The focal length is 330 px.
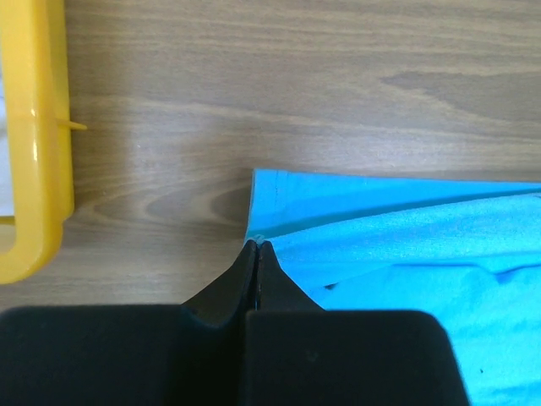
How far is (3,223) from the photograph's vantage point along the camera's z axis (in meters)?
0.17

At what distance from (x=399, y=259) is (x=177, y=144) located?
0.15 meters

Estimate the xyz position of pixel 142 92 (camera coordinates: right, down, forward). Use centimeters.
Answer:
(-7.1, -6.2, 17.9)

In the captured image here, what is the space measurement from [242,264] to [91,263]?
12.0cm

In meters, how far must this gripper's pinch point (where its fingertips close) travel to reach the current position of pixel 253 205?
0.05

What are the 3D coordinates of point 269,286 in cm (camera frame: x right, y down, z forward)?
(-0.1, 2.2, 9.2)

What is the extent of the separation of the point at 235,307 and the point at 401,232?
0.16 meters

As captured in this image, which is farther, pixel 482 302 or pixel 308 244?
pixel 482 302

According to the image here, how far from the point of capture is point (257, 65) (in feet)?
0.61

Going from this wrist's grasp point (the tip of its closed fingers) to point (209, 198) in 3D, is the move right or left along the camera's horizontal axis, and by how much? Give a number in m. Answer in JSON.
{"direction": "left", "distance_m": 0.031}

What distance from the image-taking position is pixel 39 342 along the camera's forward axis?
31 mm

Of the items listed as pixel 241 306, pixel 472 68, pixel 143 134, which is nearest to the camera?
pixel 241 306

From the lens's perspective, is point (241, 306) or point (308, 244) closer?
point (241, 306)

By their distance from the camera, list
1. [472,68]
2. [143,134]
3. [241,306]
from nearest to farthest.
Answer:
[241,306] → [143,134] → [472,68]

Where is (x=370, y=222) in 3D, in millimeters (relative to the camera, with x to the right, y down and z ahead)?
(60, 10, 202)

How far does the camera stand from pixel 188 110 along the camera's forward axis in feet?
0.60

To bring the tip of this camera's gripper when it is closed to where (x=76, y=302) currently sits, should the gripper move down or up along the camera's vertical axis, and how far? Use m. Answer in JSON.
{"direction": "down", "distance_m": 0.036}

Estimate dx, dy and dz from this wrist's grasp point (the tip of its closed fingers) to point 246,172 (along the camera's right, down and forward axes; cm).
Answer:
(-0.9, -3.9, 4.5)

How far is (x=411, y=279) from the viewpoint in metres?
0.22

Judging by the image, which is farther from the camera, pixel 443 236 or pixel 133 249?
pixel 443 236

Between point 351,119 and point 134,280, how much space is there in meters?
0.16

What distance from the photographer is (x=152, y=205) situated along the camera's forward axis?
0.617 feet

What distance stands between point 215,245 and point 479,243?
17.0 centimetres

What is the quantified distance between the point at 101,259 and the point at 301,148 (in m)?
0.13

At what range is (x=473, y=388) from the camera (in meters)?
0.24

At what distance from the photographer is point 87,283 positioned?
0.19 metres

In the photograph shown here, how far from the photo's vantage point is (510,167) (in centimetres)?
22.3
